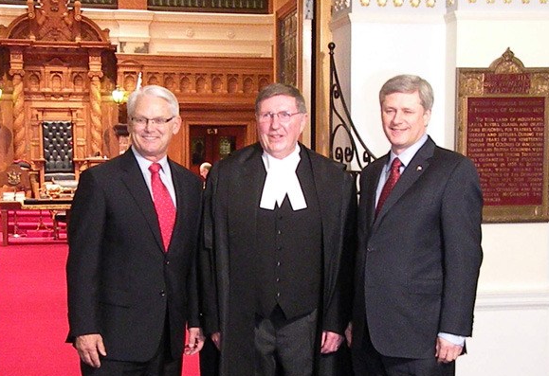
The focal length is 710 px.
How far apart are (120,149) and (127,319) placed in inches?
501

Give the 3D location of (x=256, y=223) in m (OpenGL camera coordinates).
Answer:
(-0.08, -0.16, -3.34)

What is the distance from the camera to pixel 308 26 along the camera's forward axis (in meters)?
5.52

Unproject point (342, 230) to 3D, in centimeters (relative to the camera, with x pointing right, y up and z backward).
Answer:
(32, -20, -339)

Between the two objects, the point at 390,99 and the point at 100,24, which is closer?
the point at 390,99

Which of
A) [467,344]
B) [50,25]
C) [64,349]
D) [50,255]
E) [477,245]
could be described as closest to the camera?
[477,245]

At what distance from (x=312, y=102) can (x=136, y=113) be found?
2801mm

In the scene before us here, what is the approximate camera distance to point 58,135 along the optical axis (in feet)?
50.5

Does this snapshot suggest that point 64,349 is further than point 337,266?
Yes

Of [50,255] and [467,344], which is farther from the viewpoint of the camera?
[50,255]

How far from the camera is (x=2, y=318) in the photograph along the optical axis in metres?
7.13

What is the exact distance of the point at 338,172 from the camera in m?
3.45

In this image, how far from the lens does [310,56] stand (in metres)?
5.58

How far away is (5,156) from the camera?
1509 cm

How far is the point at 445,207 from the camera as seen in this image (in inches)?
121

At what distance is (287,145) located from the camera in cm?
329

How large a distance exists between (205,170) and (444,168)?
7.82 metres

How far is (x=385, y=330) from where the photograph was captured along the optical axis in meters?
3.17

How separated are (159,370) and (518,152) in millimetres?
2828

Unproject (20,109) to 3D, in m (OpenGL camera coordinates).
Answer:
(-5.35, 1.66, -15.05)

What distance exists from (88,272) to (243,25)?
43.3ft

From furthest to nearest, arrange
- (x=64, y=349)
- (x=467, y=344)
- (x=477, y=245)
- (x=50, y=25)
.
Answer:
(x=50, y=25), (x=64, y=349), (x=467, y=344), (x=477, y=245)

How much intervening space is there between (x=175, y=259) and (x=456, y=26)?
8.70 ft
